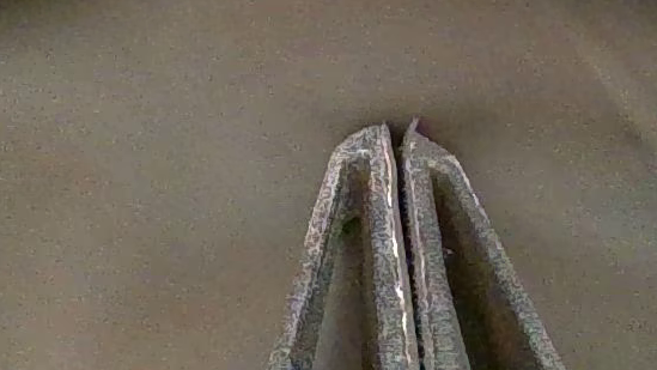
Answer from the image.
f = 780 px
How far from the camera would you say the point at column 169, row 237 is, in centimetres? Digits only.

14.7

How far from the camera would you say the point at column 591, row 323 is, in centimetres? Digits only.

13.6

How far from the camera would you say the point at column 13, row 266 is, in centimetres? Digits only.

15.0

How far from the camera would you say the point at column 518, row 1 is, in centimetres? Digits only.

13.5

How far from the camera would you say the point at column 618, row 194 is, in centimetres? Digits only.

13.8

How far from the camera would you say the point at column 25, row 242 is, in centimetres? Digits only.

15.0

